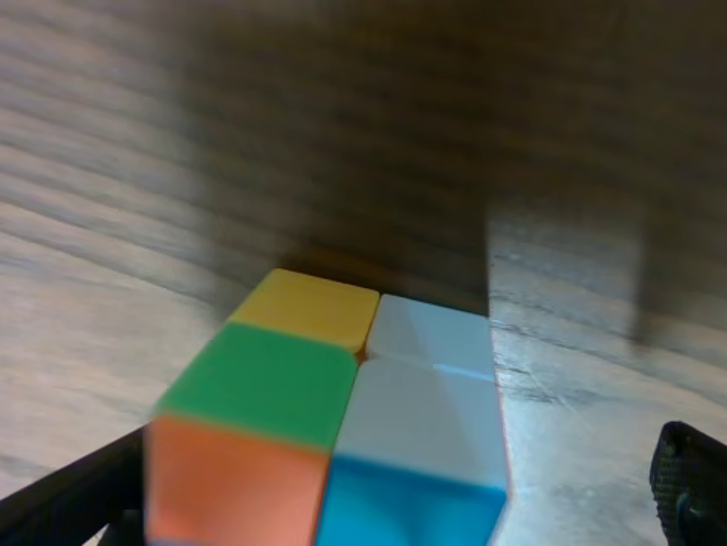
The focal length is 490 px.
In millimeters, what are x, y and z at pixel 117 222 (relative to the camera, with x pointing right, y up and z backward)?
(-55, 11, -116)

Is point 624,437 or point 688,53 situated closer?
point 688,53

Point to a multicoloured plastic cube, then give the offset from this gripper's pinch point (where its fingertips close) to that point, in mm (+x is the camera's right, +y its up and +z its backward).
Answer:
(333,410), offset (-13, 14, 21)

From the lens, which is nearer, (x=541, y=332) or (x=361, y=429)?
(x=361, y=429)

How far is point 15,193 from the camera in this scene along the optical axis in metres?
0.118

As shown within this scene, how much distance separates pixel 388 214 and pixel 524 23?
0.044 meters

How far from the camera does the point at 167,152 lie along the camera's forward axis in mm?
108

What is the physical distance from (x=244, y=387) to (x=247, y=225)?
46mm

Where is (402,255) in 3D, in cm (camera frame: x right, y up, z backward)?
(0.9, 0.4, -10.7)

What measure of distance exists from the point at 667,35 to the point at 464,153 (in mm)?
41

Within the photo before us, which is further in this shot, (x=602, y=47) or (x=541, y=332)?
(x=541, y=332)

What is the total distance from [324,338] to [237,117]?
0.159ft

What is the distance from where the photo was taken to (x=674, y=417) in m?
0.110

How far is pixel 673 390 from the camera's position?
0.107 metres

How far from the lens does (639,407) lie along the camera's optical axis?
0.111m

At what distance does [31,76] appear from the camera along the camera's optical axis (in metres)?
0.107

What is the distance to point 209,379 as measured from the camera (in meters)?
0.075

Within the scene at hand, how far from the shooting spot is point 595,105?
0.290ft
